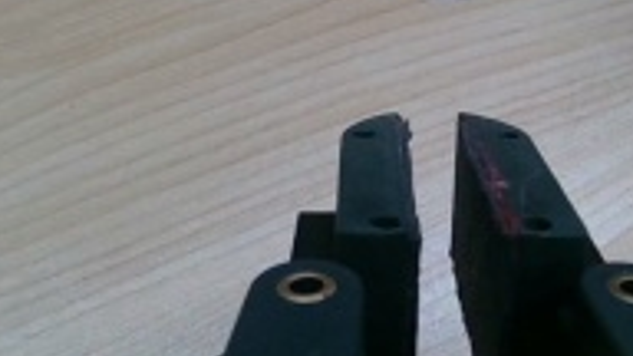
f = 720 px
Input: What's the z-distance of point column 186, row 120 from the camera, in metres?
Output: 0.188 m
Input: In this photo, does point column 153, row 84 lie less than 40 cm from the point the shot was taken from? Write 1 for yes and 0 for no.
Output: 1
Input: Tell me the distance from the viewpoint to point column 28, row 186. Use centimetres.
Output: 17.2 cm
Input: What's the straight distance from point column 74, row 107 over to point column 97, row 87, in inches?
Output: 0.4 in
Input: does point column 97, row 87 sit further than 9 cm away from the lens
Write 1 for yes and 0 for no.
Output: 1
